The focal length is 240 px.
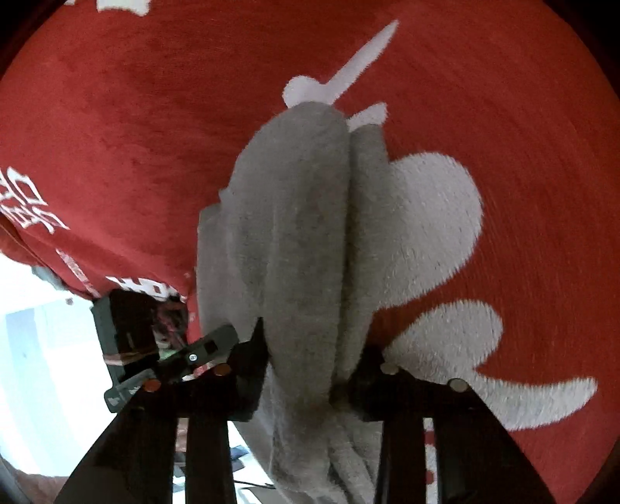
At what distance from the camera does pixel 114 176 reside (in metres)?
0.191

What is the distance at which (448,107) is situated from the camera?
0.254 feet

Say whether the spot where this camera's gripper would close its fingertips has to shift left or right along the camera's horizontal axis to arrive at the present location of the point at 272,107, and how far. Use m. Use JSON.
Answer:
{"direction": "left", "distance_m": 0.030}

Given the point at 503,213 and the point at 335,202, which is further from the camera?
the point at 335,202

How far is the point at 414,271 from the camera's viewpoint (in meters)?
0.104

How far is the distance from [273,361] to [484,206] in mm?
118

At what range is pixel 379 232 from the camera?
0.112 m

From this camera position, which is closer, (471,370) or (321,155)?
(471,370)

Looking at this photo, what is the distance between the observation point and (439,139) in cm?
8.6

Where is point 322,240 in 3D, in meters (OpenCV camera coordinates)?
(0.008, -0.010, 0.106)

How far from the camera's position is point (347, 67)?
0.404 feet

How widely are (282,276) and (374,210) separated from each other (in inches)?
2.16

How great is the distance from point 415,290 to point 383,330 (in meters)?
0.030

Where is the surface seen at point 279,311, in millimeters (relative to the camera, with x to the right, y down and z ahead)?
(-12, 22, 109)

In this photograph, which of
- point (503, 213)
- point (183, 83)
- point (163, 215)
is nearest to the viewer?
point (503, 213)

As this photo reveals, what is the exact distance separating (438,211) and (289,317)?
0.273ft

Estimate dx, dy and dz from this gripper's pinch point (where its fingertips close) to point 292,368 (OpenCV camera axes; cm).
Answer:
(-0.7, 1.4, -2.2)

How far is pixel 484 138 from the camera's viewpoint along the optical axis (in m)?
0.068

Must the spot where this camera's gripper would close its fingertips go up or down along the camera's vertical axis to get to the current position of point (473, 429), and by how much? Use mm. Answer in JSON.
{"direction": "down", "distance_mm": 19}

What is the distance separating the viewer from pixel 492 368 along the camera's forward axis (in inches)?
2.73

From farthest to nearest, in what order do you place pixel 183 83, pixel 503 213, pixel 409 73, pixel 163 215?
pixel 163 215 → pixel 183 83 → pixel 409 73 → pixel 503 213

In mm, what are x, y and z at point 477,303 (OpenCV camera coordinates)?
(71, 16, 78)

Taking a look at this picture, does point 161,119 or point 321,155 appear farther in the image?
point 161,119

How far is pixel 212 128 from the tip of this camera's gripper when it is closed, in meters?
0.189

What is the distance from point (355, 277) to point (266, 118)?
0.562 ft

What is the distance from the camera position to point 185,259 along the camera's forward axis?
0.429 meters

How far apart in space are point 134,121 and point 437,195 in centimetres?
23.0
